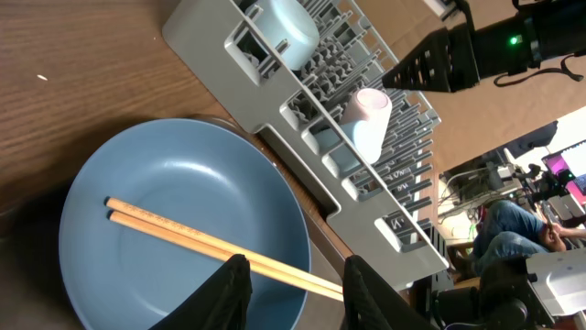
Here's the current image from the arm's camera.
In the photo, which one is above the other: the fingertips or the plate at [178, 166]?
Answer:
the plate at [178, 166]
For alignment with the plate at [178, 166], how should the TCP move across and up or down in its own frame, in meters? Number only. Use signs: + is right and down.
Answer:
(-0.109, 0.051)
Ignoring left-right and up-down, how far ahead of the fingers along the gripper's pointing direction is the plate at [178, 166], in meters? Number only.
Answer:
0.178
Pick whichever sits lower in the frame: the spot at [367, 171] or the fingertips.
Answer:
the fingertips
